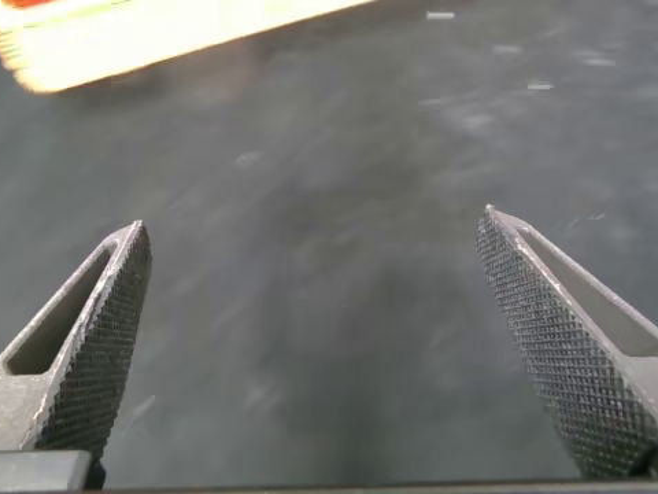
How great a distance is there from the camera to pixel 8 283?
27.2cm

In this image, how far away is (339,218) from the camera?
300 mm

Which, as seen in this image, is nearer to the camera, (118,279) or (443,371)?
(118,279)

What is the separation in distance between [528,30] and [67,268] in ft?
1.23

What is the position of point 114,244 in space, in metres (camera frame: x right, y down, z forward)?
(-0.053, -0.001, 0.103)

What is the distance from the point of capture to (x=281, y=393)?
26.8 centimetres

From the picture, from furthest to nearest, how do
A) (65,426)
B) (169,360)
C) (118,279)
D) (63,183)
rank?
(63,183) → (169,360) → (118,279) → (65,426)

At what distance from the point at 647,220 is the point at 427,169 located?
146 millimetres

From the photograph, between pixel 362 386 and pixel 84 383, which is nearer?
pixel 84 383

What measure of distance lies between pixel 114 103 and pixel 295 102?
13.5cm

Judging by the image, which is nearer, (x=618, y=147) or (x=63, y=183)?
(x=63, y=183)

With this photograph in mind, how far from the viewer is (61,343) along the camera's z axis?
78 millimetres

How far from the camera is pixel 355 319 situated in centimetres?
28.3

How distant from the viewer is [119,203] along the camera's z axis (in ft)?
0.96

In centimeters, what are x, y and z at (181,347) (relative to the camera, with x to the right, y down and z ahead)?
(-9.3, 6.4, 27.0)

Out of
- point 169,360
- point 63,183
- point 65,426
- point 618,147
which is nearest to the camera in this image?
point 65,426

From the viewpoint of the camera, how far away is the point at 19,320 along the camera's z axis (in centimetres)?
26.7

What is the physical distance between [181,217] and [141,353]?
0.303 ft

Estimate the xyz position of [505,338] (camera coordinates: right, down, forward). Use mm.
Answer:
(107, 56, 286)

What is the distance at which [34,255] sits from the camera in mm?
278

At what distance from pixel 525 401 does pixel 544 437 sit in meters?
0.02

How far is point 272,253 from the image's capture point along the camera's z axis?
0.954ft

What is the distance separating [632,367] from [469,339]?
8.40 inches
